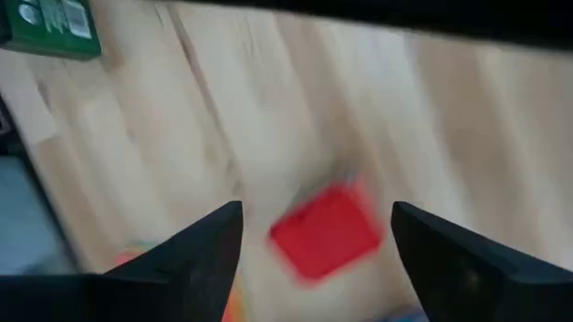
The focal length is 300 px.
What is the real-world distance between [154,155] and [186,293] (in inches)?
10.58

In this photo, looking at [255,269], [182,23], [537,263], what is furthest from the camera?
[255,269]

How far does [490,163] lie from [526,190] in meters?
0.034

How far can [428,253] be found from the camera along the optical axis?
8.2 cm

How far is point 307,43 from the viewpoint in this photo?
0.794 ft

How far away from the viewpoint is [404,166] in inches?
9.64

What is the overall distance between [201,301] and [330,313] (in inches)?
10.27

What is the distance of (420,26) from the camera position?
0.719ft

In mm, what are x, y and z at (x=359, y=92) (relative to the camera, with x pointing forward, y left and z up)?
(241, -59, 56)

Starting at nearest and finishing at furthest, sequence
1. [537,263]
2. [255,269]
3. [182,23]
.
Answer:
1. [537,263]
2. [182,23]
3. [255,269]

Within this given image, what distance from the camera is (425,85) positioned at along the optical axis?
0.227 meters

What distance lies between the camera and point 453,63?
0.719 ft

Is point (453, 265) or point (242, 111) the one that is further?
point (242, 111)

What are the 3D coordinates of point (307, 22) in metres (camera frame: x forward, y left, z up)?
(0.238, -0.017, 0.112)

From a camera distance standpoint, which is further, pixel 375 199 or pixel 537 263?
pixel 375 199

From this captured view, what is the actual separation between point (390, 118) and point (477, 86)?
0.065 metres

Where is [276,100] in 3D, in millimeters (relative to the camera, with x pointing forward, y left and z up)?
(259, 8, 52)

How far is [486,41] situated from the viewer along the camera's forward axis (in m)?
0.211

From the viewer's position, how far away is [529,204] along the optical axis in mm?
228

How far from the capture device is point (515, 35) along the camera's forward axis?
20.5 cm

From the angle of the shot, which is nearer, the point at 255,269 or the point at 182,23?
the point at 182,23

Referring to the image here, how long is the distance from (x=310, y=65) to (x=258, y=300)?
242mm

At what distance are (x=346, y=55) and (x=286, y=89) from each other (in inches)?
2.21
